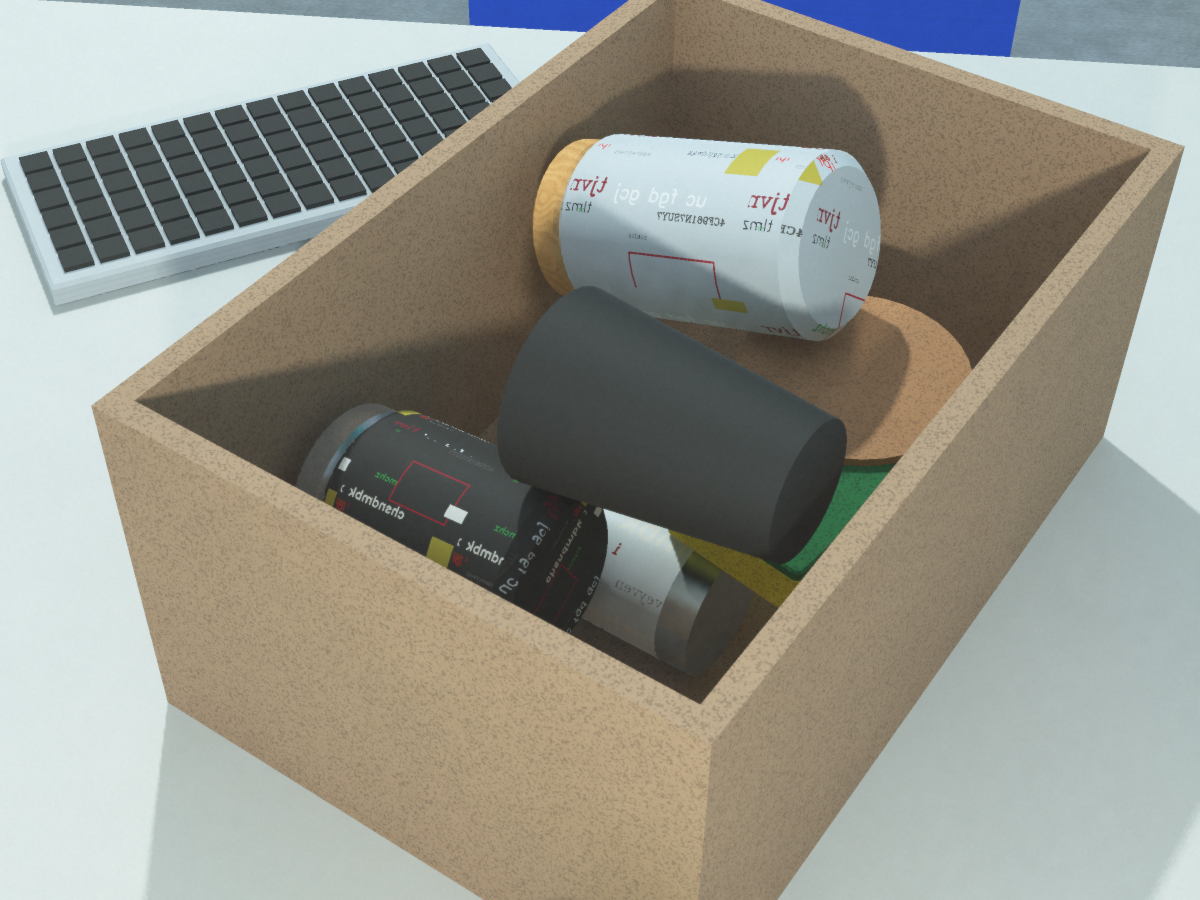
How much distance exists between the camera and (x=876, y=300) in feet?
2.582

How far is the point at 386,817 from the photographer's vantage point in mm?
694

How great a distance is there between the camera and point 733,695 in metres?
0.544

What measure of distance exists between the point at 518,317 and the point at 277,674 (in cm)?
24.6

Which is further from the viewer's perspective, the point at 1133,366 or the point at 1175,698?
the point at 1133,366

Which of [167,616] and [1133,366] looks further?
[1133,366]

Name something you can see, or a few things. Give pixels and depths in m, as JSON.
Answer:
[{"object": "jar", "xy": [460, 508], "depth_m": 0.686}]

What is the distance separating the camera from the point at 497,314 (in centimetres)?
83.5

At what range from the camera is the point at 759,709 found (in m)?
0.559

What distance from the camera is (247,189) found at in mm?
989

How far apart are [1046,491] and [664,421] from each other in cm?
26.1

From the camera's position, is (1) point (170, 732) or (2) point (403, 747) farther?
(1) point (170, 732)

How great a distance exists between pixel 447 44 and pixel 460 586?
634mm

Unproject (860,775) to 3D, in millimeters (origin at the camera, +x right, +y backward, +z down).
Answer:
(105, -723, 132)

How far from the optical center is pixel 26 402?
88.8 centimetres

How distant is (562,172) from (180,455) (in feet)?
0.789

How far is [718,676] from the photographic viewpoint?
0.762 m

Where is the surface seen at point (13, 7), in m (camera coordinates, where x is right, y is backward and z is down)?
(-0.381, -1.160, -0.287)
